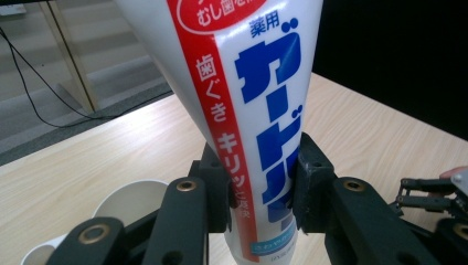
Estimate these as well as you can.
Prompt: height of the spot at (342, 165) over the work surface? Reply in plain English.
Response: The spot at (342, 165) is 0.0 cm above the work surface.

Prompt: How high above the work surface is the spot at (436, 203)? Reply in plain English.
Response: Relative to the work surface, the height of the spot at (436, 203) is 6.7 cm.

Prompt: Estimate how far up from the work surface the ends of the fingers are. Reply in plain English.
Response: To bring its tips level with the work surface, the hand must descend 20.4 cm.

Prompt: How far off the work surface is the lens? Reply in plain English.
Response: The lens's height over the work surface is 28.6 cm.

